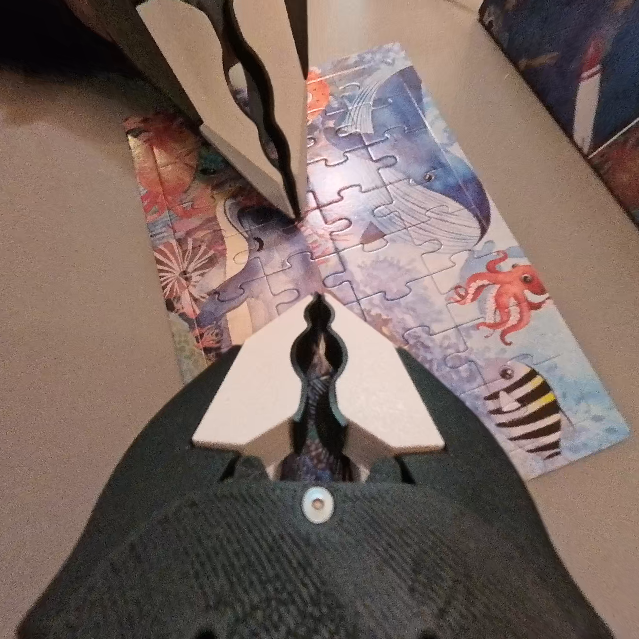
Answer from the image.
Q: how far away is the surface at (248, 393) from the camera in this shot
A: around 7.7 centimetres
Q: Which is further off, the surface at (209, 61) or the surface at (106, 281)?
A: the surface at (106, 281)
Q: what depth is the surface at (360, 129) at
A: around 18.6 centimetres
Q: What distance separates the surface at (599, 565) from the camera?
A: around 12.4 centimetres
